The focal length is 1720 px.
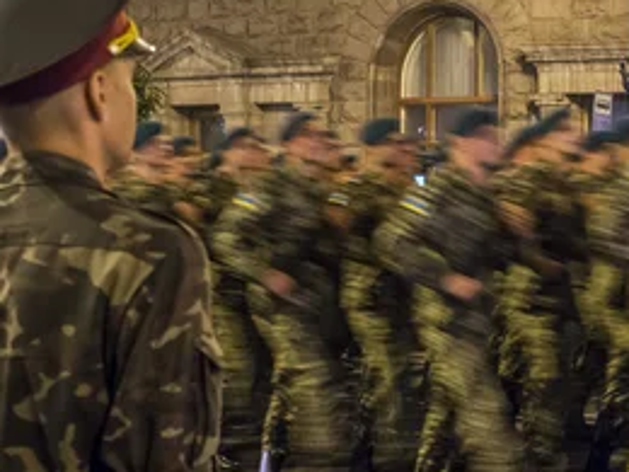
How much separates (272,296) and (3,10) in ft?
24.7

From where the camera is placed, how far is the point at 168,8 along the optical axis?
33.9 metres

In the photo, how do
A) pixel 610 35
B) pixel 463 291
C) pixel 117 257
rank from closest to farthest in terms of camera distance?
pixel 117 257 → pixel 463 291 → pixel 610 35

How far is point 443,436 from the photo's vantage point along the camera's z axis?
889 cm

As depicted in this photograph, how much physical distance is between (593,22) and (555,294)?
18.9 meters

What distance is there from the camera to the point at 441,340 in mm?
8769

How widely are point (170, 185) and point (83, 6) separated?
965cm

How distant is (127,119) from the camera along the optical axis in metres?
2.50

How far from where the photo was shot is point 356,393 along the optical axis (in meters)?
11.8

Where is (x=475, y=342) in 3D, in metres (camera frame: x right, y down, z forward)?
(0.83, 0.55, 8.81)

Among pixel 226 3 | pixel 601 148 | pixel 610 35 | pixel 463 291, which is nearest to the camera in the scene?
pixel 463 291

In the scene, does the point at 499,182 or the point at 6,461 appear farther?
the point at 499,182

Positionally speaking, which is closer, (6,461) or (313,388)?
(6,461)

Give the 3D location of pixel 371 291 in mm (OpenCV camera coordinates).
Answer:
(329, 323, 9992)

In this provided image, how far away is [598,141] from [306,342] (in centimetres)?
229

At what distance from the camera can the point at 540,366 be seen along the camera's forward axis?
1002cm

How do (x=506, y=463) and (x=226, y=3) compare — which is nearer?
(x=506, y=463)

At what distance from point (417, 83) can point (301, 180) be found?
21383mm

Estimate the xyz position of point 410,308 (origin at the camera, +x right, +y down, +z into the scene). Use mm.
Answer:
(541, 412, 9757)

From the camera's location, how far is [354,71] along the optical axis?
31483 mm

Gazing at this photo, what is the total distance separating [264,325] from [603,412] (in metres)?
2.10

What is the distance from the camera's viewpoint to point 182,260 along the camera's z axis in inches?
90.6

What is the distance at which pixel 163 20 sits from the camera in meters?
34.0
